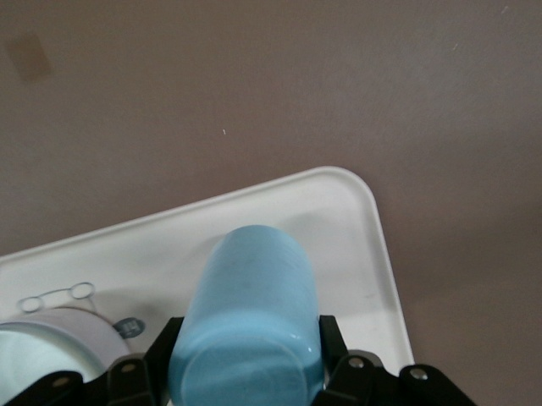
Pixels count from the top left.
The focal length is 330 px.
The cup at pixel (250,304) sits 11.9 cm from the camera.
The surface at (234,128) lies at roughly 23.2 cm from the camera.
The estimated depth of the surface at (108,355) from the camera is 21.4 cm.
Taking depth into account, the cup at pixel (250,304) and the surface at (432,306) are 18.4 cm apart.
From where the picture was taken, the surface at (432,306) is about 24.6 cm away.
